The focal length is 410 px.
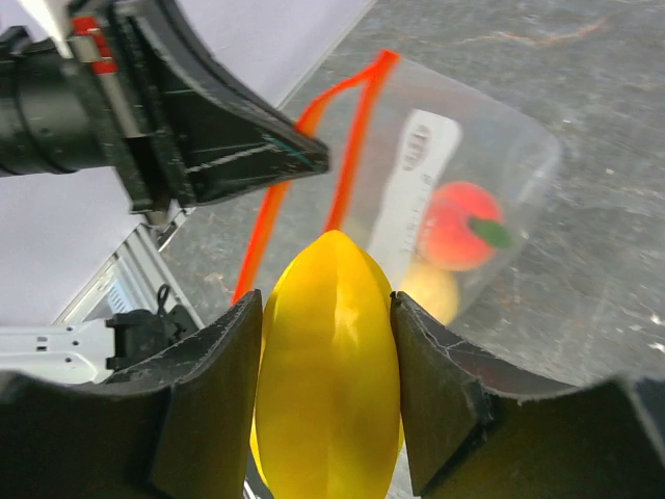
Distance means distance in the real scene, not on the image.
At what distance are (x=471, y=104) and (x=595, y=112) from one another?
0.467ft

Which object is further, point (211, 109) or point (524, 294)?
point (524, 294)

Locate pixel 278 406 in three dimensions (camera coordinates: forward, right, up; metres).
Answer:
(0.124, -0.016, -0.048)

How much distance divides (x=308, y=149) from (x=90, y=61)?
104mm

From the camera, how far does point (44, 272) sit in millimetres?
686

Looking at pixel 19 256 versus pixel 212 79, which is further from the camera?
pixel 19 256

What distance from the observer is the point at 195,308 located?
61.7 cm

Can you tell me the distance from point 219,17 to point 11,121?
1.780 feet

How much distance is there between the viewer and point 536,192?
0.452 meters

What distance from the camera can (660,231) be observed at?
38.8 centimetres

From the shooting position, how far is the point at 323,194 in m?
0.584

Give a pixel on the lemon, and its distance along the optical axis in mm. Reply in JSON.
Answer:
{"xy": [327, 384], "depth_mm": 122}

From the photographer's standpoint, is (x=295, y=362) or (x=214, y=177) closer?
(x=295, y=362)

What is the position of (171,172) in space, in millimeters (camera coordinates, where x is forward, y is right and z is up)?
(200, -79, 39)

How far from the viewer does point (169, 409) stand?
60mm

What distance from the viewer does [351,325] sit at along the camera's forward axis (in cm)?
13.2

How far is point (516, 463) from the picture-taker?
5.5 cm

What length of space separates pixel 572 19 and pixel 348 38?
329mm
